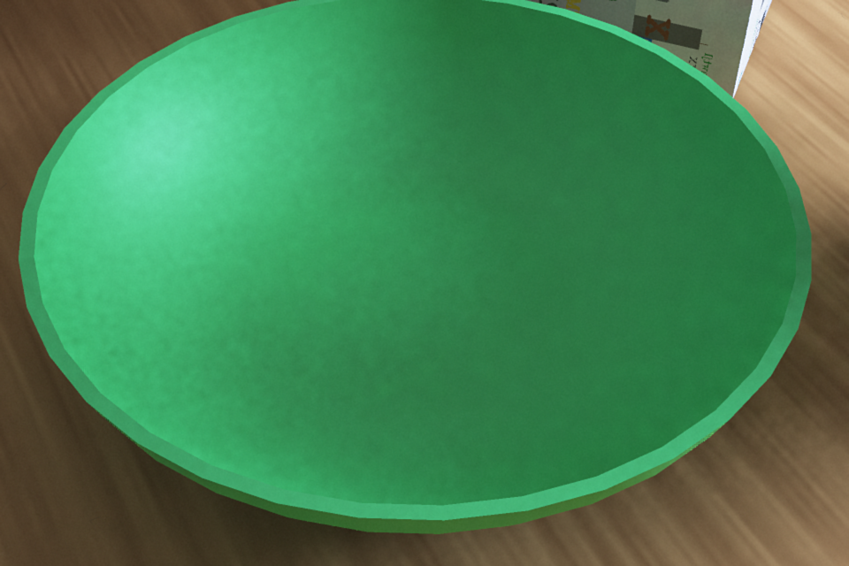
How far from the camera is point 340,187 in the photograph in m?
0.333

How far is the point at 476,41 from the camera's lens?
33.8 centimetres

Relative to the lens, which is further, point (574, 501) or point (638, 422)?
point (638, 422)

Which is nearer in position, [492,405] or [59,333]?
[59,333]

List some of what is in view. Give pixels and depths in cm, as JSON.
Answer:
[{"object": "bowl", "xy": [415, 260], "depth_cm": 31.6}]

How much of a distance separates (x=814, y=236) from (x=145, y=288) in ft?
0.523

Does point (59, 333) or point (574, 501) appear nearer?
point (574, 501)

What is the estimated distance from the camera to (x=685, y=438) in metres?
0.236

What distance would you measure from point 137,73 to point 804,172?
0.550 feet

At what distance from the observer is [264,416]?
282 mm

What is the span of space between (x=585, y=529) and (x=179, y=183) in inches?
4.88

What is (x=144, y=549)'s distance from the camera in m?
0.263

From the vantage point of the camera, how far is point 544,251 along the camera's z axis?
319mm

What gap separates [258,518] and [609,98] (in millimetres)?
133

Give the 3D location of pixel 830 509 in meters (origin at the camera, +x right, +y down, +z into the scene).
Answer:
(0.081, 0.045, 0.272)

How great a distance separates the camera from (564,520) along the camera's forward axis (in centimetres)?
26.9

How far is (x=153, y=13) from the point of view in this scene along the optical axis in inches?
15.58

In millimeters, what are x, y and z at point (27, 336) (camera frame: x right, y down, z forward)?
(-88, 12, 303)
